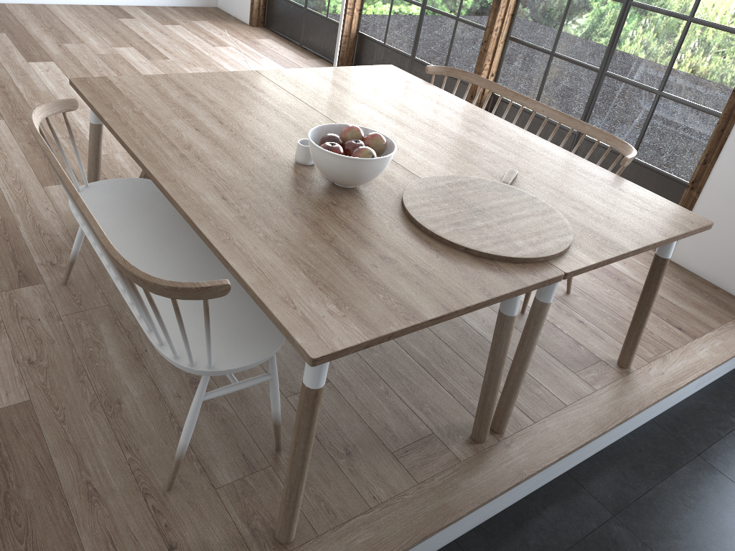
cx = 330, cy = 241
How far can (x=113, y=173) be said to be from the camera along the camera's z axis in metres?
3.72

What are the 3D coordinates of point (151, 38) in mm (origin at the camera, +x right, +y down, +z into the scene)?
(-1805, -2033, 6344)

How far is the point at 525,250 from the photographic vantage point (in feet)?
6.60

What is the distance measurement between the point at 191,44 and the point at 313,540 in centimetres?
548

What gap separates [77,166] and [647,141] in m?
3.46

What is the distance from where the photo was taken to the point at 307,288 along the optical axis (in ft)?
5.55

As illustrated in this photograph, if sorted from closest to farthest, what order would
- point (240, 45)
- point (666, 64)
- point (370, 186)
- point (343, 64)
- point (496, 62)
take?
1. point (370, 186)
2. point (666, 64)
3. point (496, 62)
4. point (343, 64)
5. point (240, 45)

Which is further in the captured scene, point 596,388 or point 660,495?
point 596,388

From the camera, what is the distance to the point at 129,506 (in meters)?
1.90

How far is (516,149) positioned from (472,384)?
106 cm

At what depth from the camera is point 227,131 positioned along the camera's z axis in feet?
8.37

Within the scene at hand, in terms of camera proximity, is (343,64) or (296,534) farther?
(343,64)

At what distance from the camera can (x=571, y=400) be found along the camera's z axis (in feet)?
8.49

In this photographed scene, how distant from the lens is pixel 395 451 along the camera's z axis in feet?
7.30

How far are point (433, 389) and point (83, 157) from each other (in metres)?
2.57

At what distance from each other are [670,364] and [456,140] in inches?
56.0

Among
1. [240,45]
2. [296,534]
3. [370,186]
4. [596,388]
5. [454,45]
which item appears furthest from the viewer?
[240,45]

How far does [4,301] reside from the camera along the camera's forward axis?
103 inches

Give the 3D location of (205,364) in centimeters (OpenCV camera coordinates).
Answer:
(-36, 35, 181)

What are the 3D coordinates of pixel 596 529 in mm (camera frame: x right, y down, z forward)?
(940, 1016, 2240)

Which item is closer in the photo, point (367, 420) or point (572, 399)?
point (367, 420)

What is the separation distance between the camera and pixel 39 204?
331 centimetres

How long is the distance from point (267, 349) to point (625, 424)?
5.26ft
